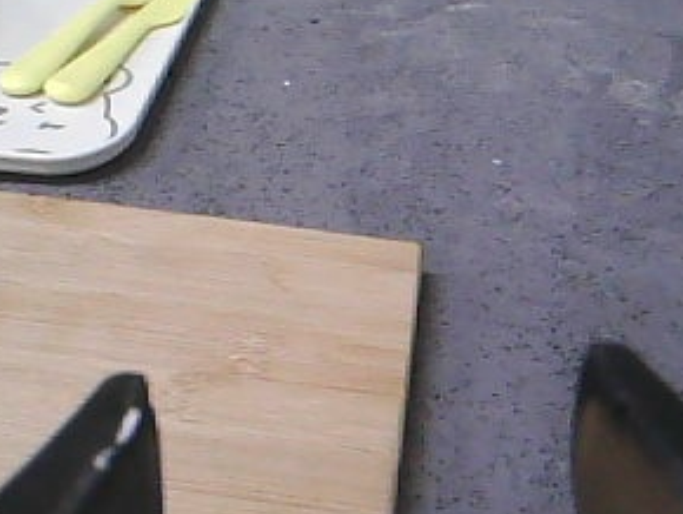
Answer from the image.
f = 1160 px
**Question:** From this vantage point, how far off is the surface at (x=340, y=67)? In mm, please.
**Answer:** About 588 mm.

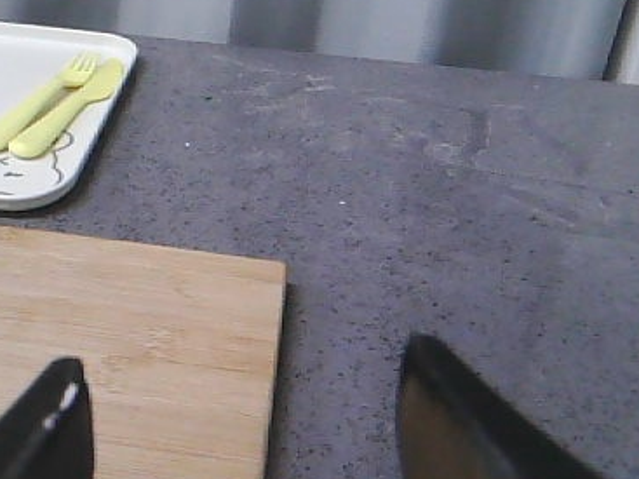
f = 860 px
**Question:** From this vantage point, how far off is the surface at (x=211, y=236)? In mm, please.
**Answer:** About 480 mm.

